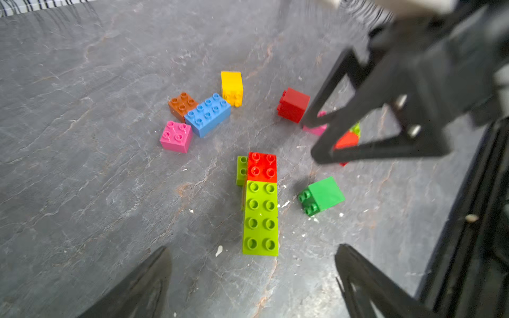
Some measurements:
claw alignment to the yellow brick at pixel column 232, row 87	1 inch left and 2 inches up
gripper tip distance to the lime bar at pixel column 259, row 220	3 inches
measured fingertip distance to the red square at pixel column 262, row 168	4 inches
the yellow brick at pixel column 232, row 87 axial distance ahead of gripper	9 inches
